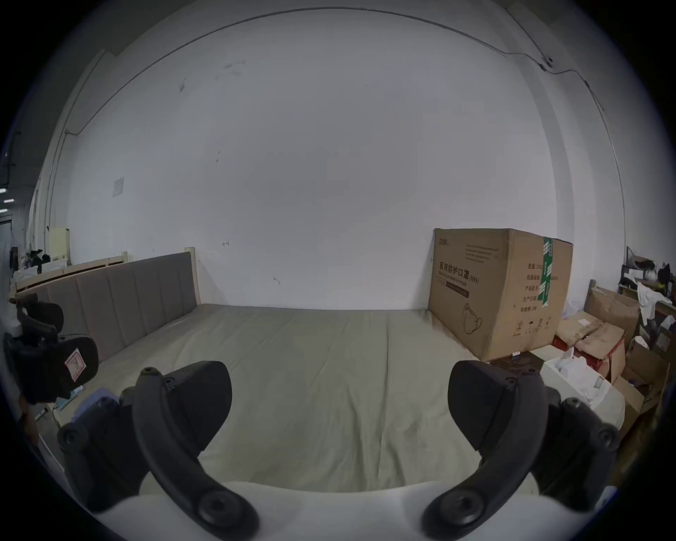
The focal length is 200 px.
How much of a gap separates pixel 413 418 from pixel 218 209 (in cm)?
136.1

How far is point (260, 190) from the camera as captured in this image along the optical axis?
1037mm

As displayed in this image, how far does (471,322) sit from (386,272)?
0.545 m

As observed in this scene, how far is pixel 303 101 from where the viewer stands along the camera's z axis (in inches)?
36.45

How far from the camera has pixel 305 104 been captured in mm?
930

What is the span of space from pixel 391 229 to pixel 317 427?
38.54 inches

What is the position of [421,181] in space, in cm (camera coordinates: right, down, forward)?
(47.8, -51.2, 101.3)

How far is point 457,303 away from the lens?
32.38 inches

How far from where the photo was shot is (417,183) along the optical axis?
101.6 cm

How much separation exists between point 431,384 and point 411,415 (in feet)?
0.485

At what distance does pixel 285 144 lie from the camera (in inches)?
38.78

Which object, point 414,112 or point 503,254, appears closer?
point 503,254

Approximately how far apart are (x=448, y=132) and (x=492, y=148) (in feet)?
1.173

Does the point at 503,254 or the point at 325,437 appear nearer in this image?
the point at 325,437

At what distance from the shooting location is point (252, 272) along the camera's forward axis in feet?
3.688

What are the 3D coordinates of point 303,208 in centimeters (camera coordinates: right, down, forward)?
(-18.8, -34.3, 105.6)

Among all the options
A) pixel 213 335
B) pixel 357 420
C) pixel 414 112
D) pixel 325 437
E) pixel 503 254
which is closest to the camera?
pixel 325 437

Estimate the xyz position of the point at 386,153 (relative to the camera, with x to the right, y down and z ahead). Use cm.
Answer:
(27.2, -66.6, 98.7)

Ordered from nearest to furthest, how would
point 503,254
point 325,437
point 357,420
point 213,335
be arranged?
point 325,437
point 357,420
point 503,254
point 213,335

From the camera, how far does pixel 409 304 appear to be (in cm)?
114.8

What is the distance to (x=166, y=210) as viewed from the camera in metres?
1.051

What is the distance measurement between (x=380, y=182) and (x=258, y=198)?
69.2cm

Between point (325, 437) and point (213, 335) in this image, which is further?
point (213, 335)
